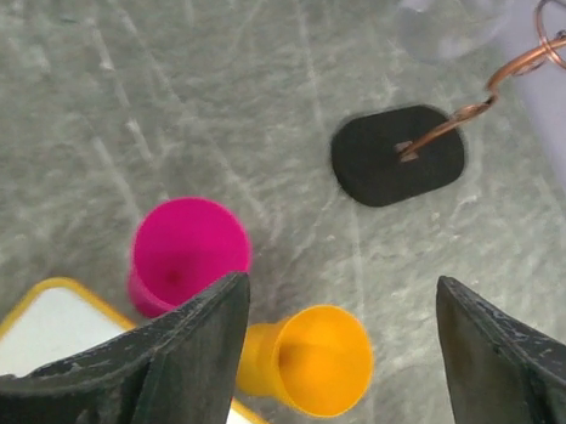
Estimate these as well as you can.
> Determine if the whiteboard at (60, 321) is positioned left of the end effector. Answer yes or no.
Yes
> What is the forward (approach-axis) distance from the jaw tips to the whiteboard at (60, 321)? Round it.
~7 centimetres
